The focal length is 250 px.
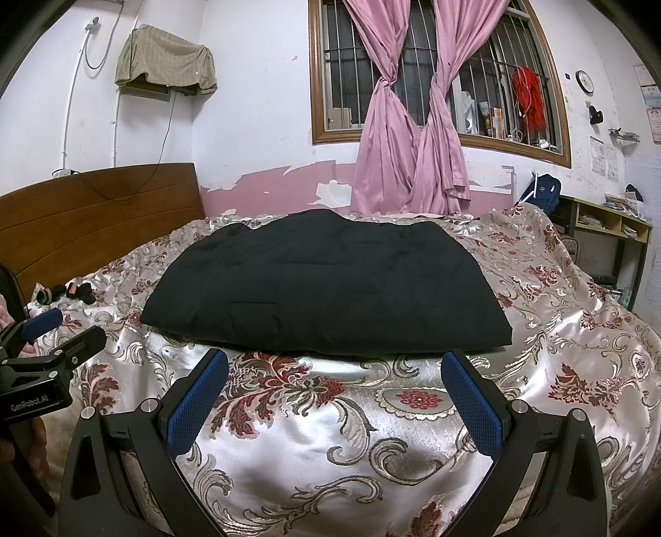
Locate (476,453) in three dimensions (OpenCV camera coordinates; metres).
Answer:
(0.114, 0.138, 0.142)

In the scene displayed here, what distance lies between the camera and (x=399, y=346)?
26.3 cm

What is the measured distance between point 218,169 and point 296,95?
2.370 ft

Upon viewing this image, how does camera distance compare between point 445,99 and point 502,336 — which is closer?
point 502,336

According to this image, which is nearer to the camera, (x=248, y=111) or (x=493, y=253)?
(x=493, y=253)

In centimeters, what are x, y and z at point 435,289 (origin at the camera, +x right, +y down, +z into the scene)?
(12.0, 1.2, 28.0)

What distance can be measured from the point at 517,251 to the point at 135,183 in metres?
1.834

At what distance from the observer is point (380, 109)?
46.13 inches

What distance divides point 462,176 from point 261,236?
1.230 m

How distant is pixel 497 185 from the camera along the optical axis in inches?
47.43

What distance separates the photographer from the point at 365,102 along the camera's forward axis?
1.249 meters

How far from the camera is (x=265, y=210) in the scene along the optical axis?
1.554m

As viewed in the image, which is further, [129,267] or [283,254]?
[129,267]

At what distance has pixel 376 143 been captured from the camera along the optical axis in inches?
49.01

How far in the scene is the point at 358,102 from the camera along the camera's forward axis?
125.7 cm

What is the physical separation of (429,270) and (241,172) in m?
1.543

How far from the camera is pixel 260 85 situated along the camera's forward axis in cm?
123.8

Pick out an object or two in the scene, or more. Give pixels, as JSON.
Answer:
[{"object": "wooden headboard", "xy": [95, 219]}]
